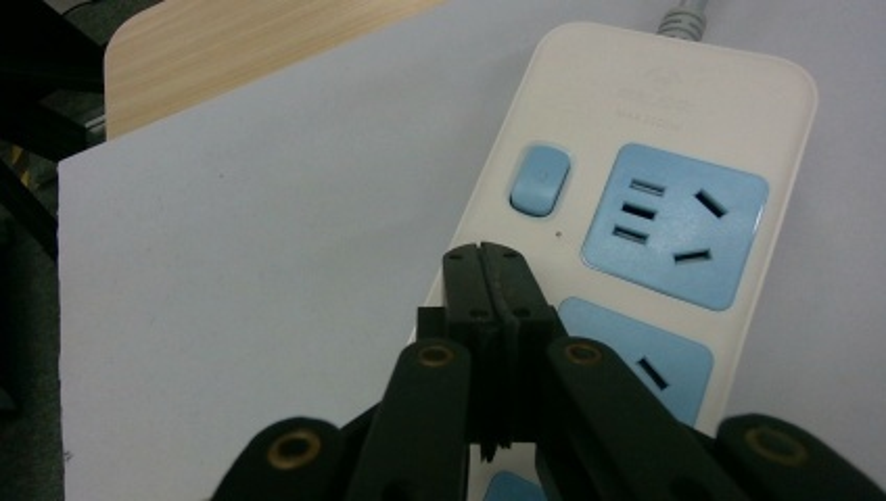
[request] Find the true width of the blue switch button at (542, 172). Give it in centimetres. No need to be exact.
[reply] 1 centimetre
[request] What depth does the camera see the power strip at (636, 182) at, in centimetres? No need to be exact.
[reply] 11 centimetres
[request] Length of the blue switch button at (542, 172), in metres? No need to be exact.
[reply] 0.02 metres
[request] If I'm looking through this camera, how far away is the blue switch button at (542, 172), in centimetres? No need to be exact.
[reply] 11 centimetres
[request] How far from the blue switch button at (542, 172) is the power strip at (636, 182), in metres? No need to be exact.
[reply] 0.02 metres
